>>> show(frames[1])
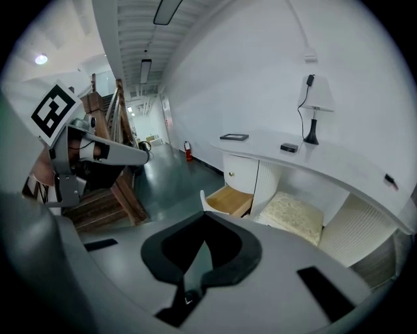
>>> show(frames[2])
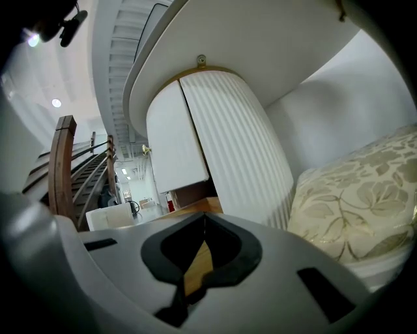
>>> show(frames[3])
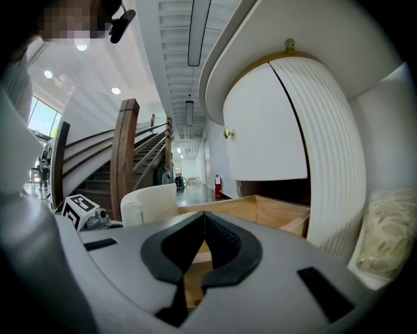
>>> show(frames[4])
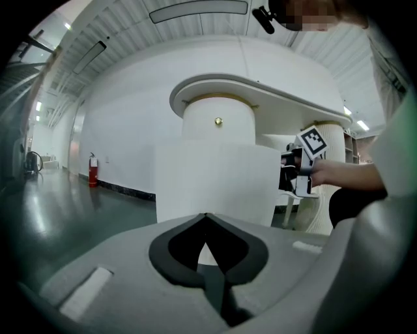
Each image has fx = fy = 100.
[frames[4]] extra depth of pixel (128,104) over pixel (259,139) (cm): 14.7
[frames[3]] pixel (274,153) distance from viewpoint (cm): 13.6
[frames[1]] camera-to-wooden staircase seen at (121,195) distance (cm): 73.1
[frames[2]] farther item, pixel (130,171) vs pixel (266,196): pixel (130,171)
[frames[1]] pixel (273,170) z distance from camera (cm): 46.4
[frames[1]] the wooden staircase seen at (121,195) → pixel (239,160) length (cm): 103.8
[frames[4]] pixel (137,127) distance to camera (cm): 94.3
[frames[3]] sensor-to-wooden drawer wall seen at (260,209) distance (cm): 29.4
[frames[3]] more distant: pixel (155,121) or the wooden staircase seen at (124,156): pixel (155,121)
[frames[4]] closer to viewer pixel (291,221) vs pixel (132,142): pixel (291,221)
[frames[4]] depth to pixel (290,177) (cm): 20.5
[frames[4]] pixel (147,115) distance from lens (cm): 93.0
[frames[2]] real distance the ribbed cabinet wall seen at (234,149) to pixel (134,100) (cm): 28.9
